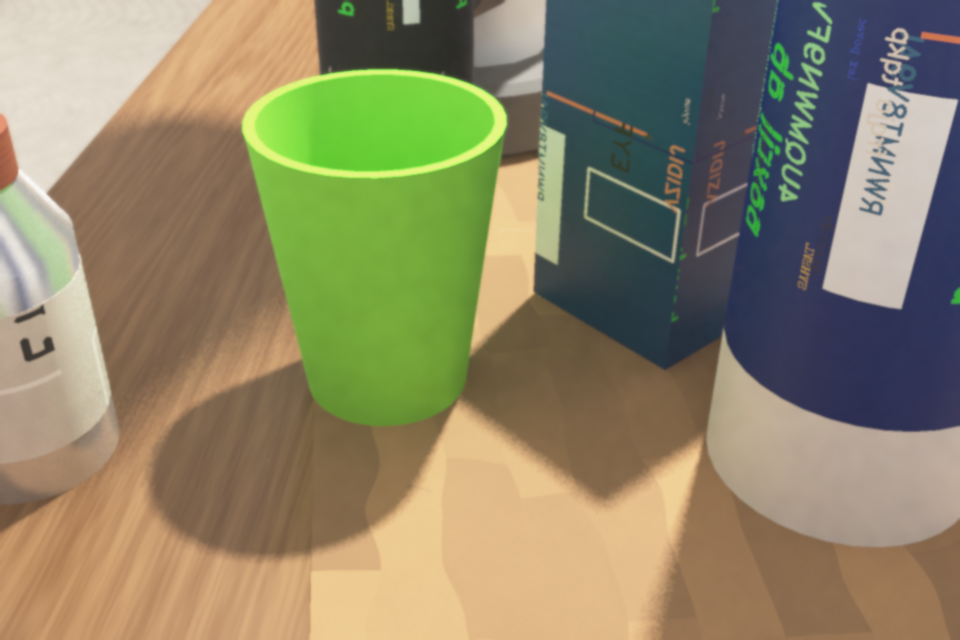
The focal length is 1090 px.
The distance from the camera to pixel (x=527, y=522) is 297 mm.
The distance from the camera to pixel (x=380, y=21) is 379 mm.
Between pixel (x=331, y=424) and the cup located at (x=379, y=233), the lens is nearest to the cup located at (x=379, y=233).
The distance between the lens and pixel (x=304, y=291) is 305 mm.
Between pixel (x=908, y=310) and pixel (x=681, y=174), the greater distance from the camera belongs to pixel (x=681, y=174).
Pixel (x=570, y=17) lies at roughly 328 mm from the camera.
